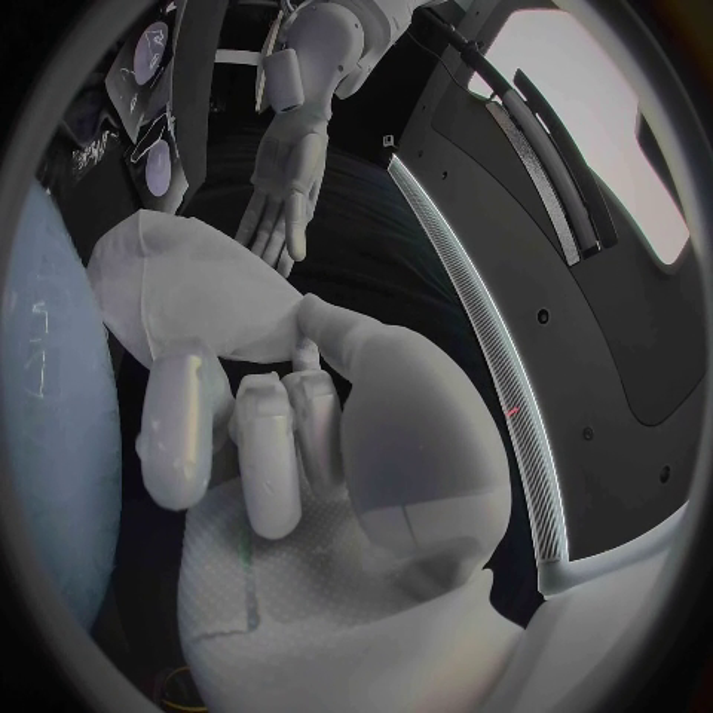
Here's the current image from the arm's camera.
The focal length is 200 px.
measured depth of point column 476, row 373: 111.0 centimeters.
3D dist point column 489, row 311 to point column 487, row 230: 49.6 centimeters.
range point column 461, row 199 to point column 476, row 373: 117.5 centimeters.
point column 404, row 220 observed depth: 150.3 centimeters.
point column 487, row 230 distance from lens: 116.9 centimeters.
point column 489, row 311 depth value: 118.7 centimeters.
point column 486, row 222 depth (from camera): 117.1 centimeters.
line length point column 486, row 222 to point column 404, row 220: 66.4 centimeters.
